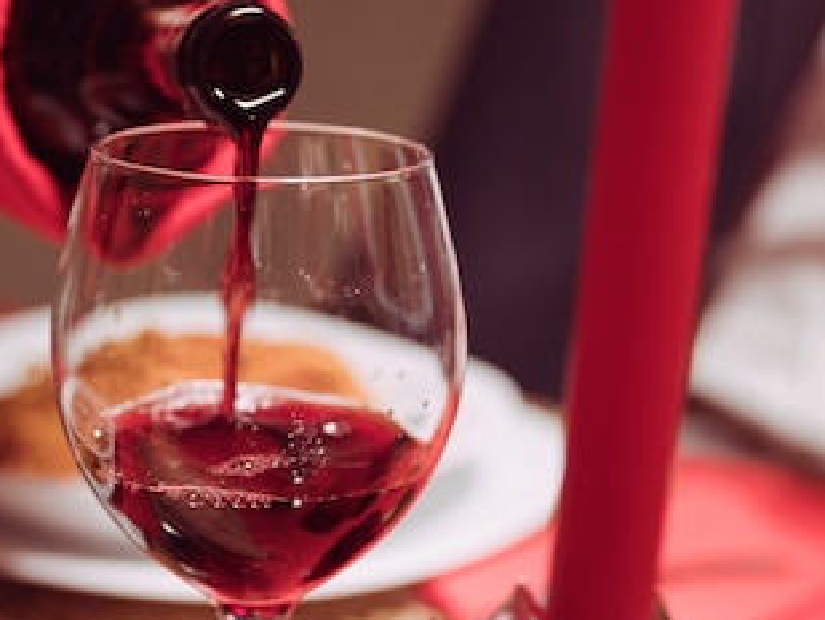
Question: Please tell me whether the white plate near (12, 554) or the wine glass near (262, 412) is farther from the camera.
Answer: the white plate

